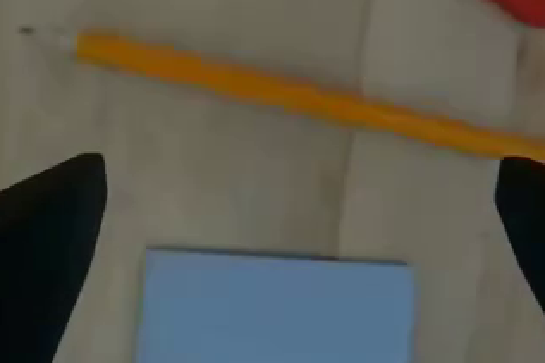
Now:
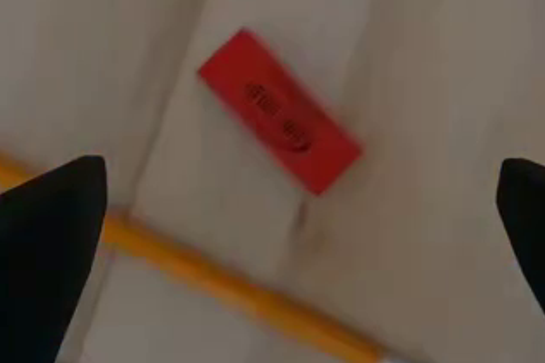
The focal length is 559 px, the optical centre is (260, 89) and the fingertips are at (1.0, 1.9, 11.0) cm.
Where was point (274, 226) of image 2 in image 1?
[500, 67]
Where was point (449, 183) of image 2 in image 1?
out of view
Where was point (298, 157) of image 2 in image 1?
out of view
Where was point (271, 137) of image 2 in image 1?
out of view
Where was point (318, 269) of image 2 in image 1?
out of view
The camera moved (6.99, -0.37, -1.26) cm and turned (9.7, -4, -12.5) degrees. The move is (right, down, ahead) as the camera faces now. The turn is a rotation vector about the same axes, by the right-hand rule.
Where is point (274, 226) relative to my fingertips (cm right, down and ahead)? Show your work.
Match in image 1: (500, 67)
Lens distortion: small
With the camera's turn undone = (500, 67) rotated by (-9.7, 4, 12.5) degrees = (540, 222)
Shift in x = 540 − 274 = 266 px
Pixels from centre = 540 − 260 = 280 px
Depth = (focal length × move right − pixels from centre × move ahead) ÷ shift = (559 × 6.99 − 280 × (-1.26)) ÷ 266 = (3907.41 − (-352.8)) ÷ 266 = 4260.21 ÷ 266 = 16.0 cm
Right of the camera = (x − centre x) × depth ÷ focal length = (274 − 260) × 16.0 ÷ 559 = 0.4 cm
Down from the camera = (y − centre y) × depth ÷ focal length = (226 − 89) × 16.0 ÷ 559 = 3.9 cm
From the fingertips = (right, down, depth) − fingertips = (0.4, 3.9, 16.0) − (1.0, 1.9, 11.0) = (-0.6, 2.0, 5.0) cm
Between the fingers? no
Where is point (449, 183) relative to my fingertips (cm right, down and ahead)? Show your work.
Match in image 1: out of view, so can't triangulate
Estimated depth ≈ 16.2 cm
Right of the camera = (x − centre x) × depth ÷ focal length = (449 − 260) × 16.2 ÷ 559 = 5.5 cm
Down from the camera = (y − centre y) × depth ÷ focal length = (183 − 89) × 16.2 ÷ 559 = 2.7 cm
From the fingertips = (right, down, depth) − fingertips = (5.5, 2.7, 16.2) − (1.0, 1.9, 11.0) = (4.5, 0.8, 5.2) cm
Between the fingers? no
